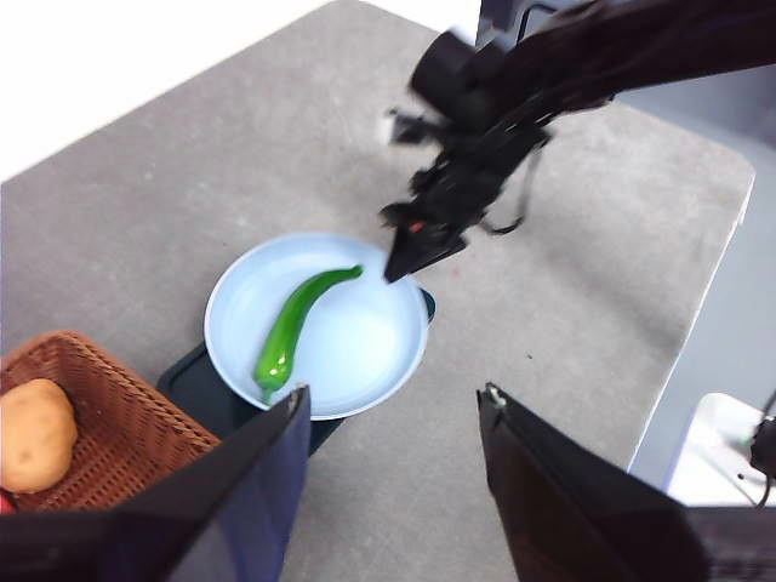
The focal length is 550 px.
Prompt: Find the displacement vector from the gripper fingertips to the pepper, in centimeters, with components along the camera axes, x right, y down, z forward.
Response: (-11.0, 3.3, 36.6)

